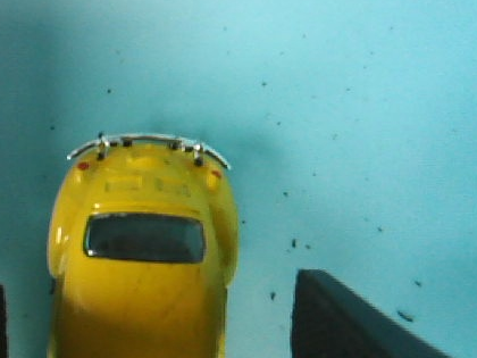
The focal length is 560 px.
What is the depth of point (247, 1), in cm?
15.9
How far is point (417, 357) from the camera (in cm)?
7.9
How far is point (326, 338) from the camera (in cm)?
10.0
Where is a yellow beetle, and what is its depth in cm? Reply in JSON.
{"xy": [142, 242], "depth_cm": 12.3}
